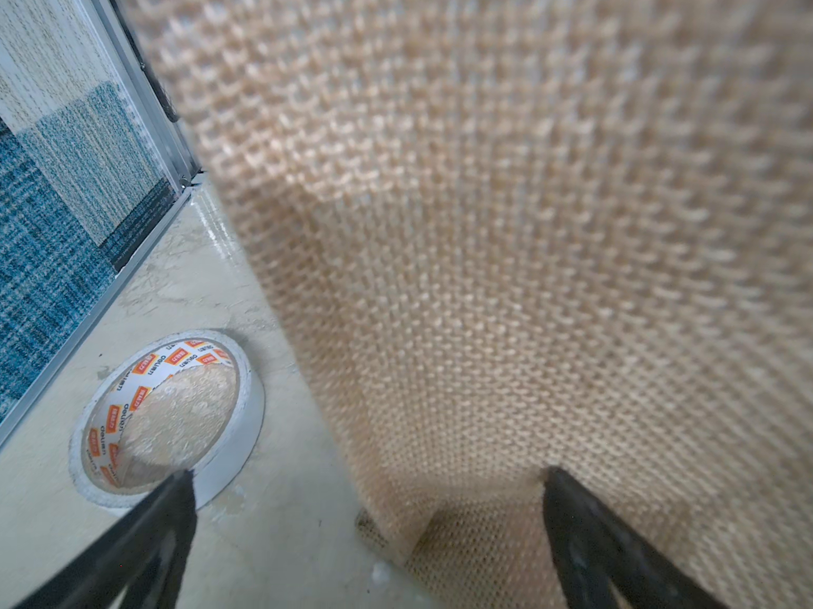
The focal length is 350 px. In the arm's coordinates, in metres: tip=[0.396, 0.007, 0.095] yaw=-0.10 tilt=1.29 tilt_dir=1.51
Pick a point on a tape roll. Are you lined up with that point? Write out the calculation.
Tape roll: pixel (193, 349)
Going straight down, the gripper lands at: (391, 556)
Offset right in the picture ≈ -0.117 m
Offset up in the picture ≈ 0.099 m
Picture right, in the arm's axes = (cos(yaw), sin(yaw)) = (cos(-0.10), sin(-0.10)) = (0.995, -0.100)
Picture up, in the arm's axes = (-sin(yaw), cos(yaw)) = (0.100, 0.995)
Move = offset right × picture right + offset up × picture up = -0.117 × (0.995, -0.100) + 0.099 × (0.100, 0.995) = (-0.107, 0.110) m
Goal = tip + move = (0.396, 0.007) + (-0.107, 0.110) = (0.289, 0.117) m
Length of the move = √((-0.107)² + 0.110²) = 0.153 m
Lined up (within 0.02 m)? 0.153 ≥ 0.02, so no
